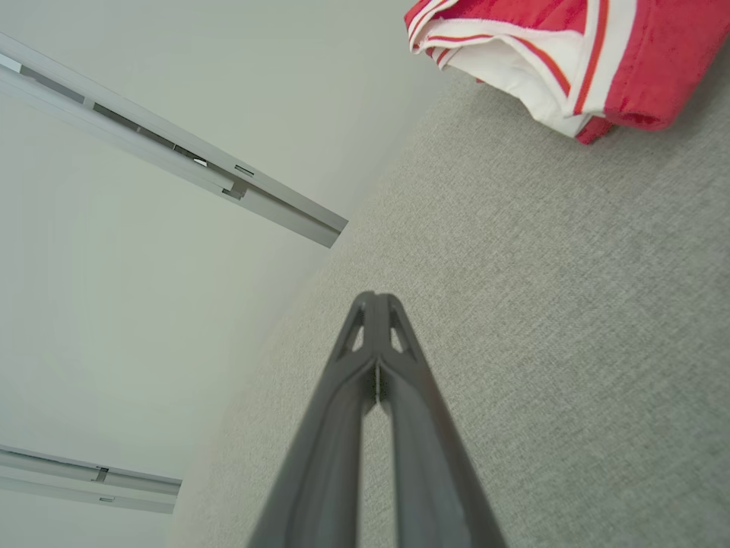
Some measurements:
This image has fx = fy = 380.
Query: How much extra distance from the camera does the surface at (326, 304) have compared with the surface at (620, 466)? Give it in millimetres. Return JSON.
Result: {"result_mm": 251}
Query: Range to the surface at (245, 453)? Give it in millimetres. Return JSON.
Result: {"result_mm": 412}
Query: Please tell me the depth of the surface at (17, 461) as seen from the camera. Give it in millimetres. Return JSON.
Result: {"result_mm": 735}
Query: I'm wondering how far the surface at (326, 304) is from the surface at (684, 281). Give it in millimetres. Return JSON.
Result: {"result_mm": 290}
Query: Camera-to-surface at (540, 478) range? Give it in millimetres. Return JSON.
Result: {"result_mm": 144}
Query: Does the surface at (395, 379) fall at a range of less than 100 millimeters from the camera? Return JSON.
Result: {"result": true}
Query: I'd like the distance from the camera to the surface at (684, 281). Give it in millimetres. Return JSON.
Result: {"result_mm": 128}
